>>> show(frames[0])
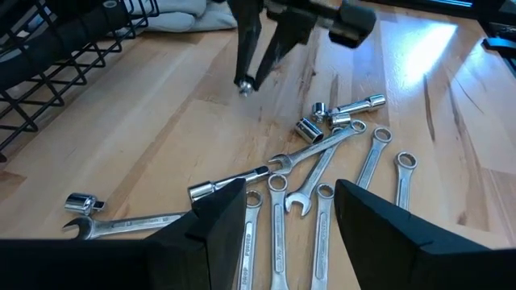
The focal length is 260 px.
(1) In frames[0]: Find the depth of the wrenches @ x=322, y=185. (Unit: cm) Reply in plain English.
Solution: Maybe 23.1 cm.
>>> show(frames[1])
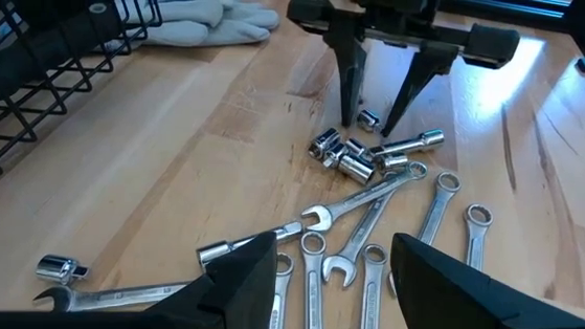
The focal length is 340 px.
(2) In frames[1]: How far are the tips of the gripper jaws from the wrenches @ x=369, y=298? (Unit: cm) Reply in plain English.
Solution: Close to 11.6 cm.
